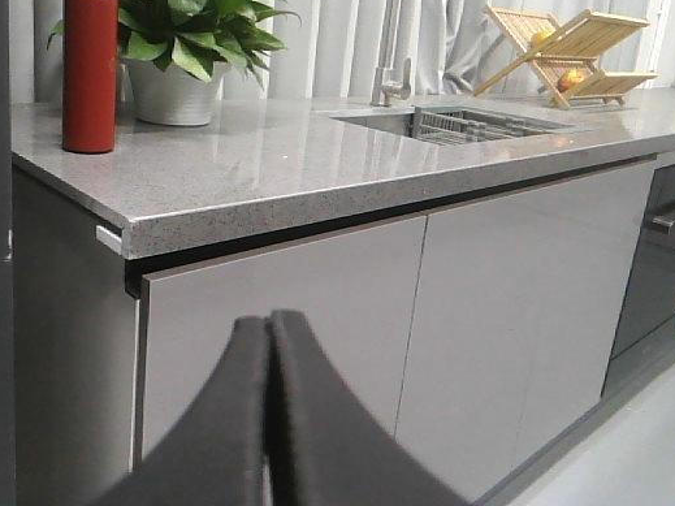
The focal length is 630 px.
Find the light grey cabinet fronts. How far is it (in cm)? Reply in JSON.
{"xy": [351, 305], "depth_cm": 86.8}
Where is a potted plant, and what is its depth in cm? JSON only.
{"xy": [177, 12], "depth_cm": 92.2}
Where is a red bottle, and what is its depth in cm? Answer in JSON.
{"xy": [91, 57], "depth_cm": 79.2}
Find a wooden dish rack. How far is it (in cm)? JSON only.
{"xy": [566, 52], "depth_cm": 197.4}
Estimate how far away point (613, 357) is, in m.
1.72
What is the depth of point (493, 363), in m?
1.22
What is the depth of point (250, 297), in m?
0.72
